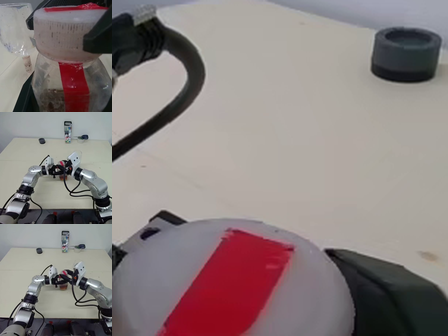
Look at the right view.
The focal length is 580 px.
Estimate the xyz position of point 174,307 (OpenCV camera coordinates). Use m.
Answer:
(-0.015, 0.020, 0.081)

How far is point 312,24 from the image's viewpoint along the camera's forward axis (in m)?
0.694

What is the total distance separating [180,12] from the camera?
73.2 cm

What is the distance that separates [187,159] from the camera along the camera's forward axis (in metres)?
0.440

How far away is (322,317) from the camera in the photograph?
0.271 ft

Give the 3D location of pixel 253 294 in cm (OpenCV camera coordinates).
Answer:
(-0.4, 1.8, 8.4)

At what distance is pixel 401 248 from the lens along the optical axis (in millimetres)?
361

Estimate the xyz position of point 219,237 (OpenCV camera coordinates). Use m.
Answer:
(-0.010, 0.011, 0.094)

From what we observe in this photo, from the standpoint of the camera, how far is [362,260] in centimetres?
9.2

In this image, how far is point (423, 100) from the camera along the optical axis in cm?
53.6

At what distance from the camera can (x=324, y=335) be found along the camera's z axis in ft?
0.265

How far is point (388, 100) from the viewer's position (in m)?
0.535
